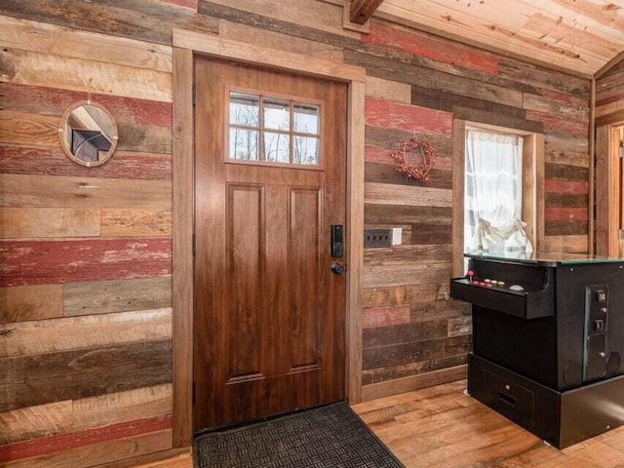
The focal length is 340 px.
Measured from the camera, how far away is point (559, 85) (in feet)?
10.3

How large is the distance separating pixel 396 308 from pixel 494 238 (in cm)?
115

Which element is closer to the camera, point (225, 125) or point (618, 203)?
point (225, 125)

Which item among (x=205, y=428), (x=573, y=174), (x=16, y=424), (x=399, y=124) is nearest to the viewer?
(x=16, y=424)

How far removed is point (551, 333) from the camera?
6.40ft

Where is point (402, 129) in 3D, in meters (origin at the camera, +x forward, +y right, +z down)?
(2.48, 0.66, -0.76)

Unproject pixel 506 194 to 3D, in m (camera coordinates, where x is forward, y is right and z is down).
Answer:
(3.00, 1.71, -0.35)

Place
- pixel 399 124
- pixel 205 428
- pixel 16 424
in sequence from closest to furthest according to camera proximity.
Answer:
pixel 16 424
pixel 205 428
pixel 399 124

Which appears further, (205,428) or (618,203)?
(618,203)

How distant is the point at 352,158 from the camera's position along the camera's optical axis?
2316 mm

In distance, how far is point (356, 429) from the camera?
208cm

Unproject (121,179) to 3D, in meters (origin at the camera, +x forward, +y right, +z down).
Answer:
(1.80, -1.01, -0.29)

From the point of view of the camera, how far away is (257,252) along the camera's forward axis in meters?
2.15

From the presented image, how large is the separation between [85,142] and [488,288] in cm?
240

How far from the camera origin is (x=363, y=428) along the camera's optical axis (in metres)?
2.09

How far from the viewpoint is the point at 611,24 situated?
2.75 metres

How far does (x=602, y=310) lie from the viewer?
206 centimetres

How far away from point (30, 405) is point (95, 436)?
344mm

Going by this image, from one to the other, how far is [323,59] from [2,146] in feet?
5.90

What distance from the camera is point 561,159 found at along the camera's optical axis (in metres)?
3.17

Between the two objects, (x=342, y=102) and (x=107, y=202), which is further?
(x=342, y=102)

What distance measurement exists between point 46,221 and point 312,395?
185 centimetres

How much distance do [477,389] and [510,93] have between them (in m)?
2.40
